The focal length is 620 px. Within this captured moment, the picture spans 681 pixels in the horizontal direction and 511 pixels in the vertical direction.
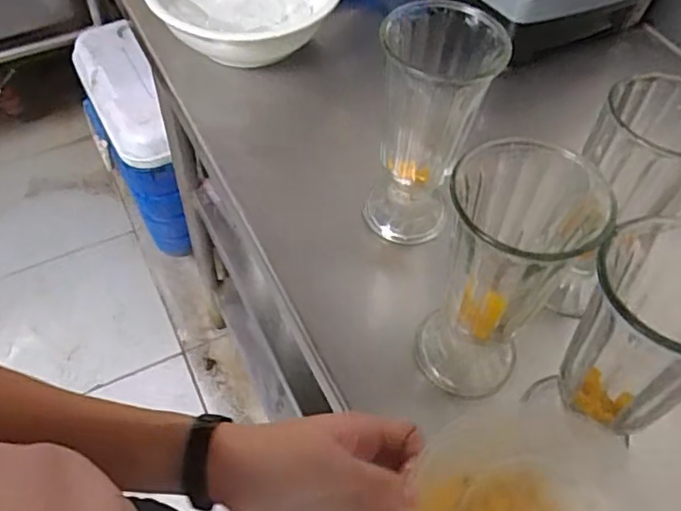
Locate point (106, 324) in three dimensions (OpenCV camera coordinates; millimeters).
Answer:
(-574, 171, 1512)

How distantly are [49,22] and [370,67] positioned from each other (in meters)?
1.181

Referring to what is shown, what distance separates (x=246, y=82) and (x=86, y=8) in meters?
1.028

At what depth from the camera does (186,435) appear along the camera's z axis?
33.4 cm

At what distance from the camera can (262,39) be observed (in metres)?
0.604

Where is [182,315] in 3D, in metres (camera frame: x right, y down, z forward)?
(-0.382, 0.146, 1.494)

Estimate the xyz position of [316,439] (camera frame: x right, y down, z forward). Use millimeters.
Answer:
(-13, 99, 336)

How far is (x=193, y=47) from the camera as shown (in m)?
0.652

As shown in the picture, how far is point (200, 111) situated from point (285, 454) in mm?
461

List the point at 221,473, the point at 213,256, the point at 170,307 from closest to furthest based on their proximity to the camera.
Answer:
the point at 221,473 < the point at 213,256 < the point at 170,307

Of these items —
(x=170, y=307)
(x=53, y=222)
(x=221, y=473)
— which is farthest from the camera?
(x=53, y=222)

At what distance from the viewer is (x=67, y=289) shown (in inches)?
62.67

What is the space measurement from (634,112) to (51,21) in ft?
4.812

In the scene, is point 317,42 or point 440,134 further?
point 317,42

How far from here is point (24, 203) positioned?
5.751 feet

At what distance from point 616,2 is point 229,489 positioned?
0.662 meters

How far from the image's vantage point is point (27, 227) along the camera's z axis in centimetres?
171.7

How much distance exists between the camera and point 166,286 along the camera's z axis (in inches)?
59.52

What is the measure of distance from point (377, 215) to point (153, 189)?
804 millimetres

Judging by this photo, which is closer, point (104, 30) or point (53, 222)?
point (104, 30)

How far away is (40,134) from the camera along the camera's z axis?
1.869 metres

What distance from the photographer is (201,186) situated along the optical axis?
3.598ft

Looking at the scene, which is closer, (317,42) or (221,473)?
(221,473)
